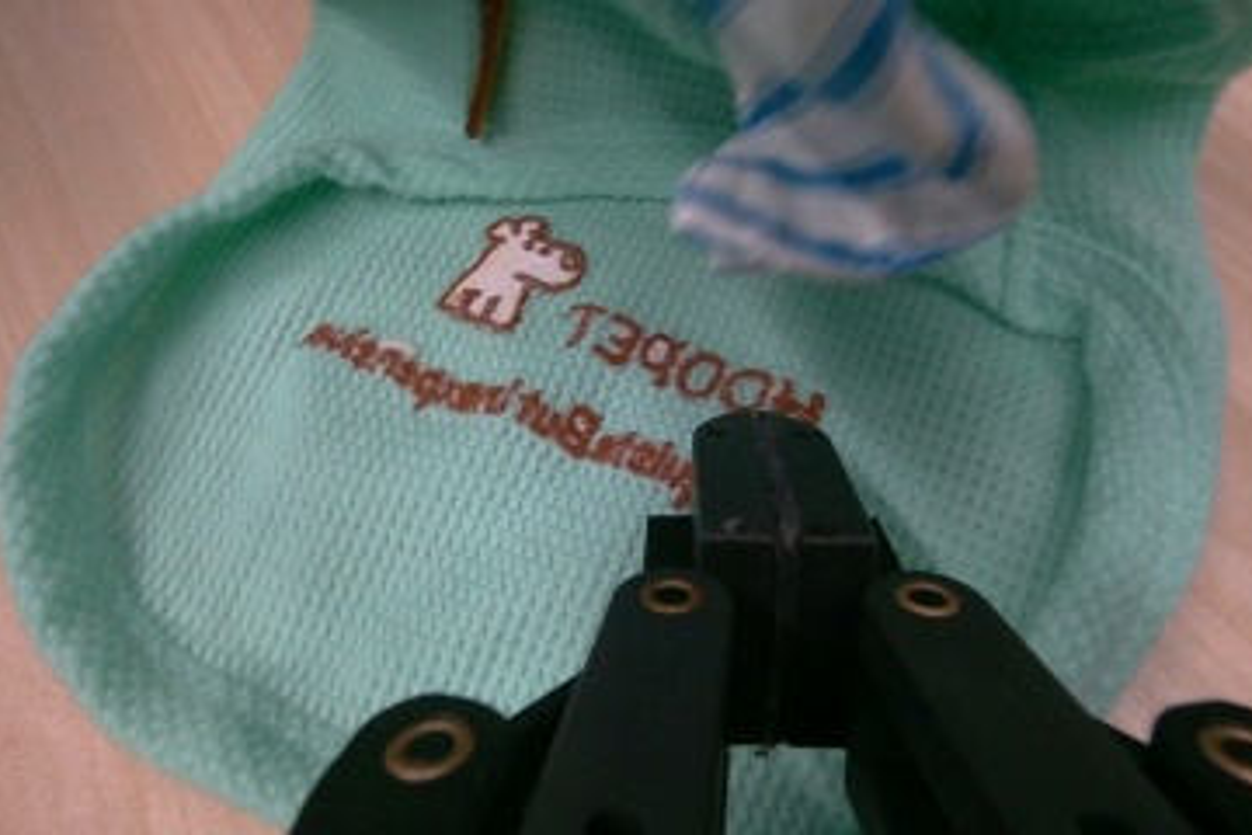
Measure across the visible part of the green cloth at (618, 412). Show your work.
Real span ≈ 19.3 cm
Endpoints: (8, 412), (1218, 412)
Apparent span = 1218 − 8 = 1210 px
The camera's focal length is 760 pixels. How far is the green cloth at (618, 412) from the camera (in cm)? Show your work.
Depth = focal length × real span ÷ apparent span = 760 × 19.3 ÷ 1210 = 12.1 cm
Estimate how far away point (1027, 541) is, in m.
0.098
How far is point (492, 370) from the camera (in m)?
0.126
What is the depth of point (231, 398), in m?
0.128
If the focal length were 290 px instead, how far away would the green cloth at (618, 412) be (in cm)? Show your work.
Depth = focal length × real span ÷ apparent span = 290 × 19.3 ÷ 1210 = 4.6 cm
